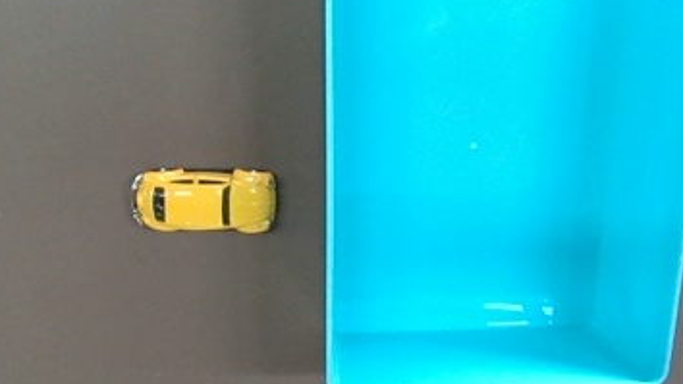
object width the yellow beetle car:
5 cm
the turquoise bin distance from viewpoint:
55 cm
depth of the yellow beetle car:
56 cm
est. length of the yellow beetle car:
11 cm
